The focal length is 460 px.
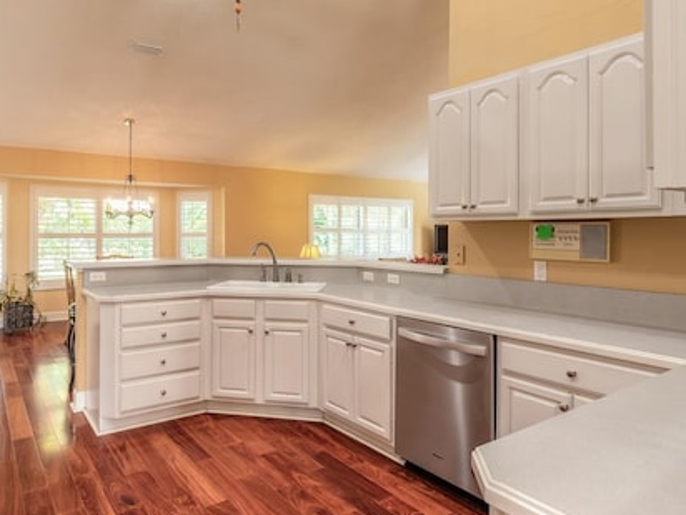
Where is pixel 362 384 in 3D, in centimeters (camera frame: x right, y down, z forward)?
(10, 75, 284)

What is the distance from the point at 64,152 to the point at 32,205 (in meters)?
1.06

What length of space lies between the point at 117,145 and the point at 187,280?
137 inches

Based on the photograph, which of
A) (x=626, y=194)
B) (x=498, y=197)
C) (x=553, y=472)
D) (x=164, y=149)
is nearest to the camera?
(x=553, y=472)

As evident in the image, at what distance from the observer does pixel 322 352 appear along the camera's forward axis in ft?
10.2

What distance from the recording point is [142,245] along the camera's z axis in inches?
295

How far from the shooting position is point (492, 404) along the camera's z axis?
2.21 m

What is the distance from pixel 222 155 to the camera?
6.86m

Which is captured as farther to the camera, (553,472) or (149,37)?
(149,37)

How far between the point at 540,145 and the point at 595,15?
760 millimetres

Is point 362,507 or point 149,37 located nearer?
point 362,507

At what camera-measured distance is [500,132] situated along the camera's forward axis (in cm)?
254

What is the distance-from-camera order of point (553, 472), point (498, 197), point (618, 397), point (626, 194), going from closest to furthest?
point (553, 472) → point (618, 397) → point (626, 194) → point (498, 197)

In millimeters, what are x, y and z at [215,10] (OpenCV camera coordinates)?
(-1107, -2134, 3773)

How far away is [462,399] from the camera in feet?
7.59

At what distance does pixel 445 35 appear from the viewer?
463cm

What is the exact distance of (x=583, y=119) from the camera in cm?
223

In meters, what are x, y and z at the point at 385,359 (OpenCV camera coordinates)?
(0.23, 0.57, 2.69)

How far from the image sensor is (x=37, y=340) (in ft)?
17.6

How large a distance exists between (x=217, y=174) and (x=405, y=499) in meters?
5.91

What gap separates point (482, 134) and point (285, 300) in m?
1.62

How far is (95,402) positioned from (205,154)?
447 cm

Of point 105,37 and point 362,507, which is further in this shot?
point 105,37
